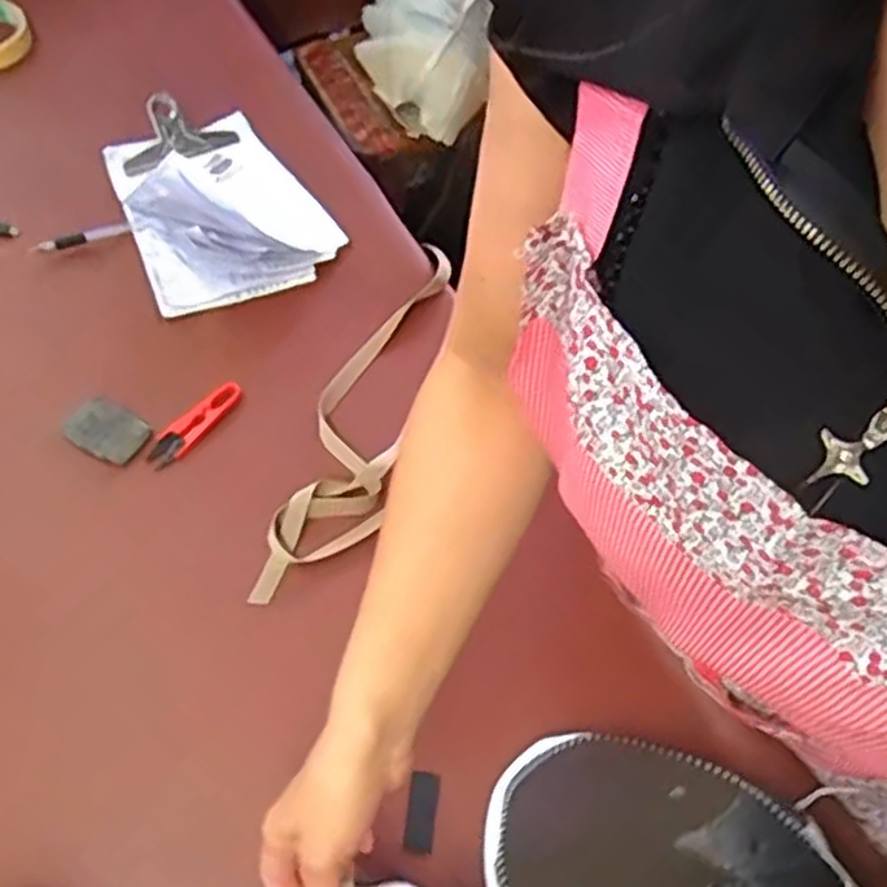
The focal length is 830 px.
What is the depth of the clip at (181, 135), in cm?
82.0
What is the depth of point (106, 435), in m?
0.706
